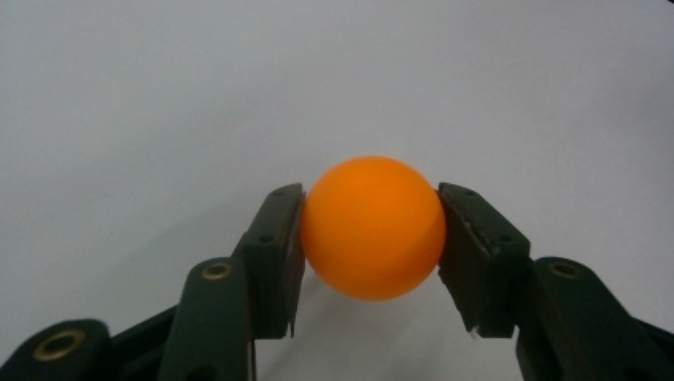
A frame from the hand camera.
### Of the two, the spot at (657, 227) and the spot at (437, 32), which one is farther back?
the spot at (437, 32)

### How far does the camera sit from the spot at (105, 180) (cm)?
14.5 centimeters

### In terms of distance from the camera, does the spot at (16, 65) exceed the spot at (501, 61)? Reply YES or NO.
NO

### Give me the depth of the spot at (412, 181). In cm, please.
7.8 centimeters

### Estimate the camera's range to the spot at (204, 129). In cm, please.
16.6 centimeters

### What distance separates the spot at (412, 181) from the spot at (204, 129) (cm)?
12.3 centimeters

